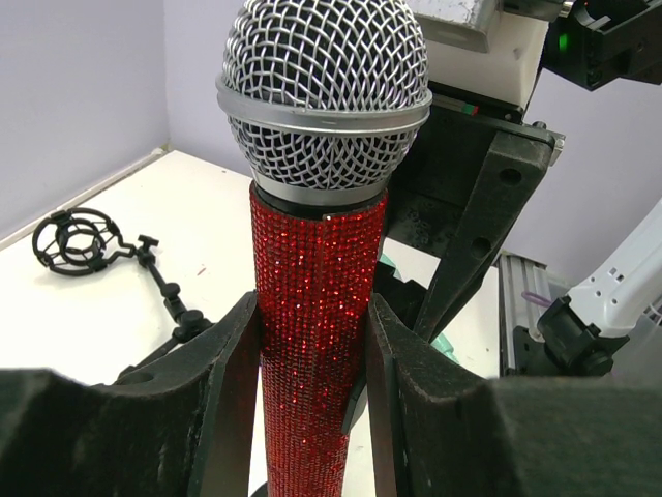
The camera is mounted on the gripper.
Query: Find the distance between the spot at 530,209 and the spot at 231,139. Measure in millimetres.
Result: 605 mm
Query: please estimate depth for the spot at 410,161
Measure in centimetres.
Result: 18.2 cm
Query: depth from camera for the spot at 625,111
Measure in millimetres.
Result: 613 mm
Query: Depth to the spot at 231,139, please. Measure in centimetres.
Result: 83.7 cm
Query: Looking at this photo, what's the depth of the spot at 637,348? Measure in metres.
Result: 0.673 m
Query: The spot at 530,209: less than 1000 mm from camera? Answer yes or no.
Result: yes
